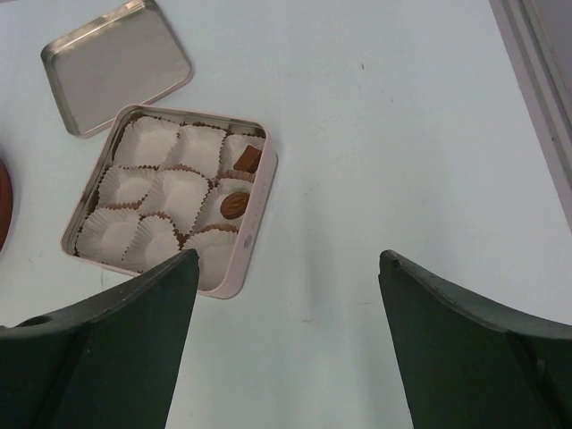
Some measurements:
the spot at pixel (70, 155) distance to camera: 44.8 centimetres
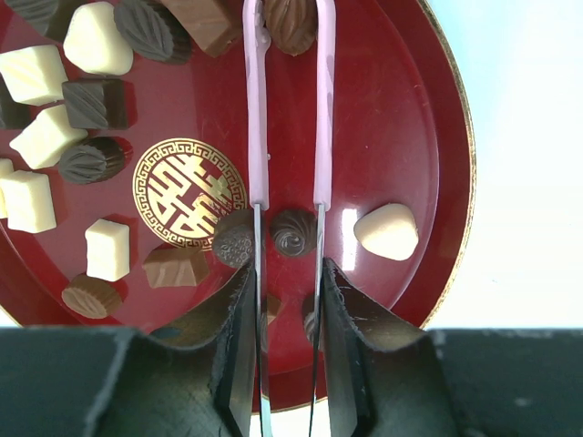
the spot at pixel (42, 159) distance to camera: 19.6 centimetres
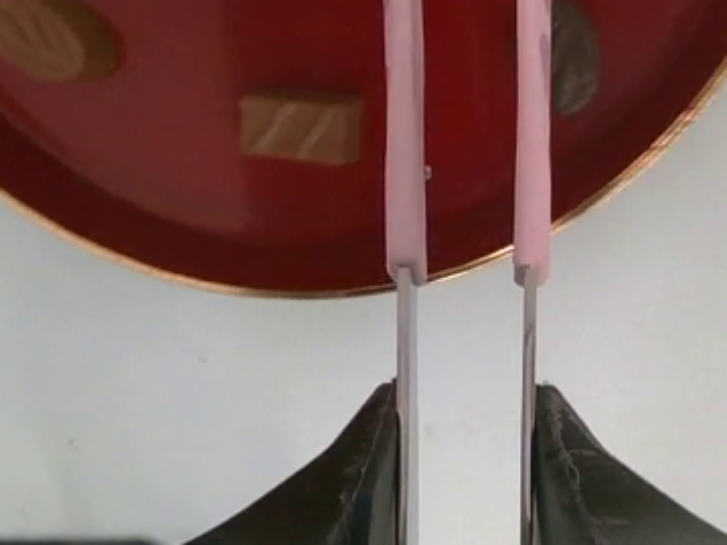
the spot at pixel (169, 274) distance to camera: 25.8 centimetres
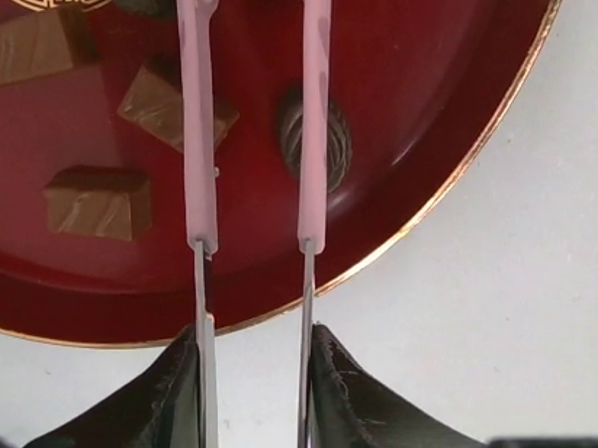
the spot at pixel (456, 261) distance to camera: 21.5 centimetres
